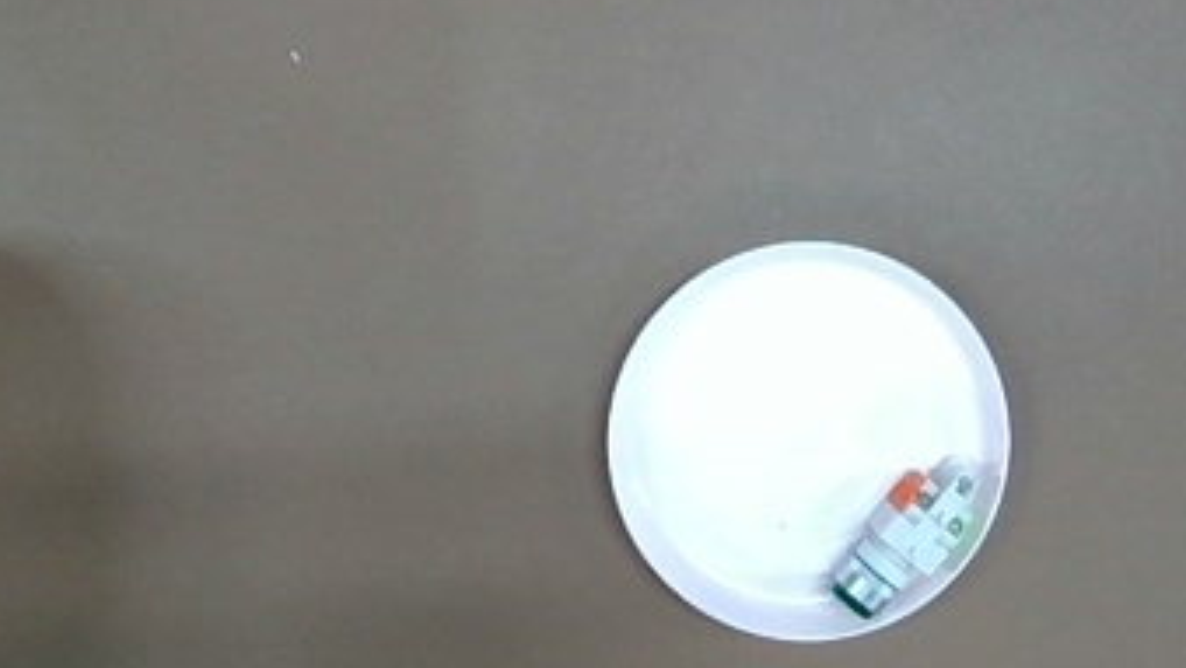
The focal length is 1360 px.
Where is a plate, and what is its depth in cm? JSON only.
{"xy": [809, 372], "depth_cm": 63.3}
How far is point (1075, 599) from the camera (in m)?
0.643
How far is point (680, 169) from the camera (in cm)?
63.3
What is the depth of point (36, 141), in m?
0.634
